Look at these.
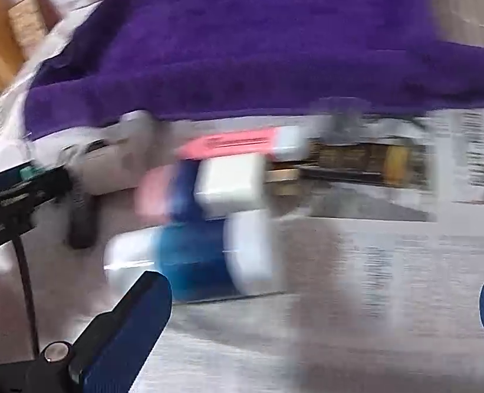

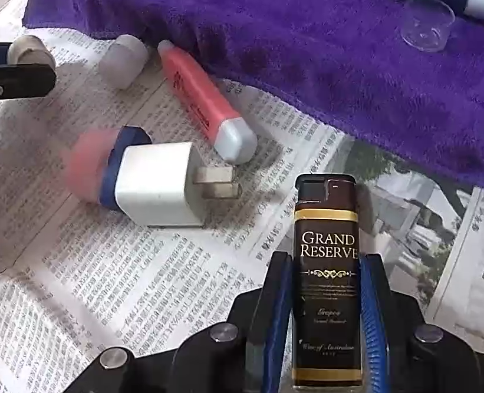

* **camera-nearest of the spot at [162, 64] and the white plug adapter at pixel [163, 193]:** white plug adapter at pixel [163, 193]
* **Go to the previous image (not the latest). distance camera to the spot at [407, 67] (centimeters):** 15
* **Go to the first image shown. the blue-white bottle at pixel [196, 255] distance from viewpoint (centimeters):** 14
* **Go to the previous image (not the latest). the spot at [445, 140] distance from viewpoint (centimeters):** 16
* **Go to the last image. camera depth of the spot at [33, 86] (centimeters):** 18
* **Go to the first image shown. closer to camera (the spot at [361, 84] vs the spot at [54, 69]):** spot at [361, 84]
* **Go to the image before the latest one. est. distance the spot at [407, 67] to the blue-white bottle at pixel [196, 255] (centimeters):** 13
